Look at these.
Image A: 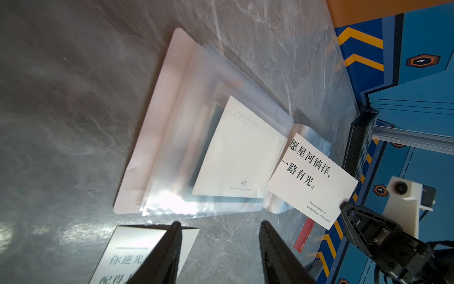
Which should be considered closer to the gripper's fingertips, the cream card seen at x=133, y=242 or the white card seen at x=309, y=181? cream card
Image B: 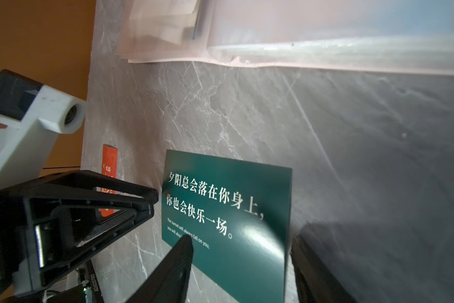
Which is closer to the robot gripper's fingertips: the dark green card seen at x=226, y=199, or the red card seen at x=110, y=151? dark green card
